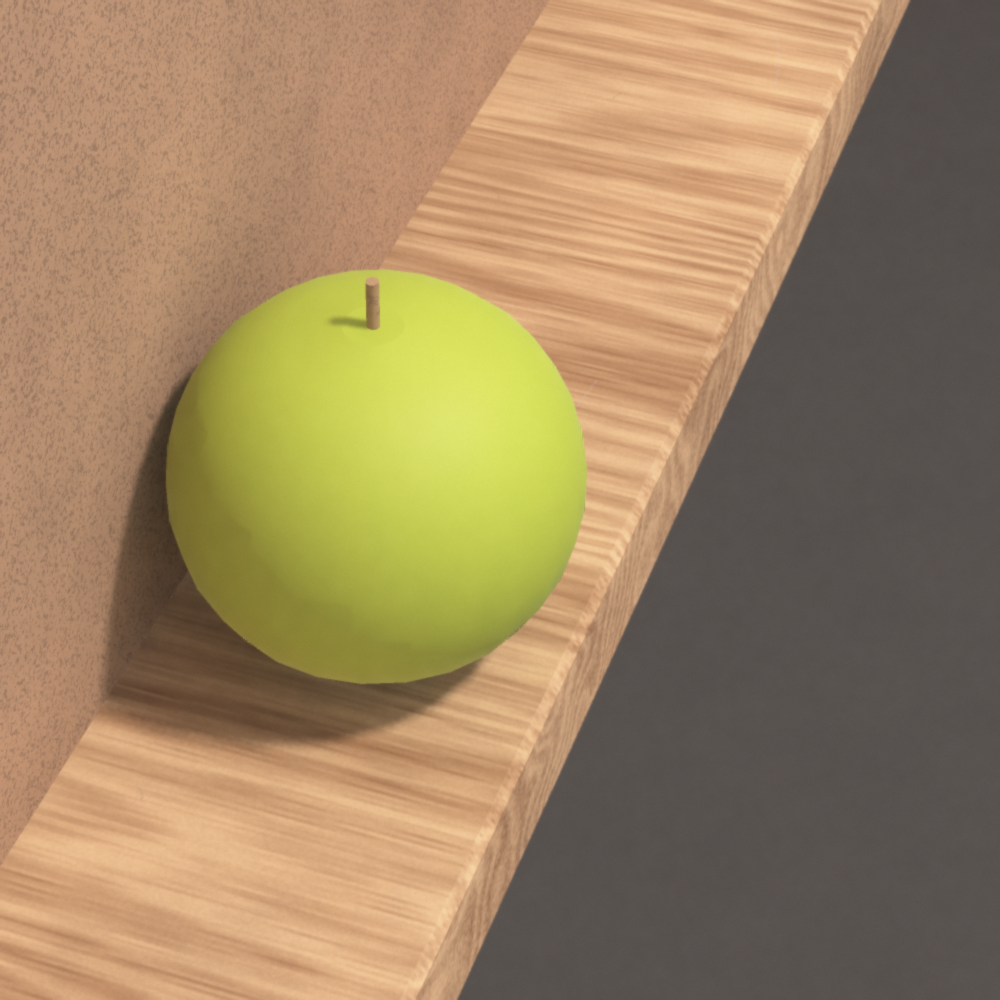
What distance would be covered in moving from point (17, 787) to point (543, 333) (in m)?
0.176

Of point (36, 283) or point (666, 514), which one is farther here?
point (666, 514)

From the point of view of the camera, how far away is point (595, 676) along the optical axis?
586 mm

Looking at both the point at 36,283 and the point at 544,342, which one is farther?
the point at 544,342

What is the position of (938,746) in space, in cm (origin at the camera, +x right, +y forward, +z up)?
(23.1, 149.9, -13.0)

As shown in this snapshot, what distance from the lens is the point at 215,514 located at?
1.690 ft

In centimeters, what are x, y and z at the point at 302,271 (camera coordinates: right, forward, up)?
(-4.2, 60.0, 4.8)

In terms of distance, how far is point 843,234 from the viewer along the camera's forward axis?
5.999 feet

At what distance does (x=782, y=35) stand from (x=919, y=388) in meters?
1.009

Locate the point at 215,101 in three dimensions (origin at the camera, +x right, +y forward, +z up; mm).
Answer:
(-53, 530, 74)

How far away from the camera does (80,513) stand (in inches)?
20.28

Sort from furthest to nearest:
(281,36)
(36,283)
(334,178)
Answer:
(334,178), (281,36), (36,283)

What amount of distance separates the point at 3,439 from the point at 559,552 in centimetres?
11.0

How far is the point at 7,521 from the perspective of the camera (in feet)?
1.591

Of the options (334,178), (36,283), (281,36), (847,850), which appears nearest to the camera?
(36,283)

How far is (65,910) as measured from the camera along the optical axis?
1.676ft

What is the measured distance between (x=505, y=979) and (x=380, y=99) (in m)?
0.825

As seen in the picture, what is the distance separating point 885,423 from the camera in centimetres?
169.1

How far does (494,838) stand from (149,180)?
137 mm

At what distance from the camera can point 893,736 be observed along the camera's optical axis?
4.934ft

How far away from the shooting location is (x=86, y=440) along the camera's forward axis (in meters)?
0.510

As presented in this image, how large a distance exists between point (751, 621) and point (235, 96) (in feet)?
3.458

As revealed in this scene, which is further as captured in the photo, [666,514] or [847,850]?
[847,850]
